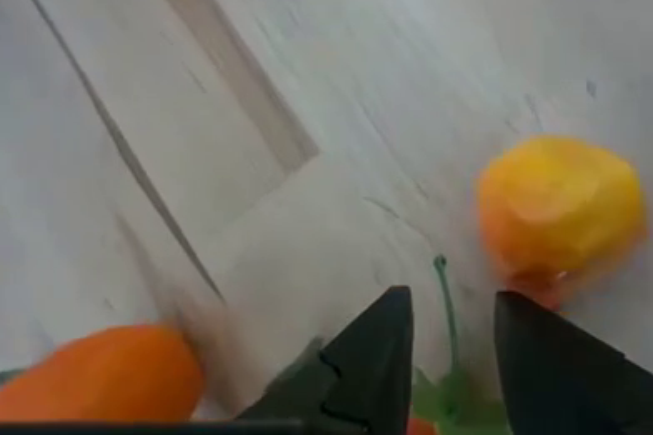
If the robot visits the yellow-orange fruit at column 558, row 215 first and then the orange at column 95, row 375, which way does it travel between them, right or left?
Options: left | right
left
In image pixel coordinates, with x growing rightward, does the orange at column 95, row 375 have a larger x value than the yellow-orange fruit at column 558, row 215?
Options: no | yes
no
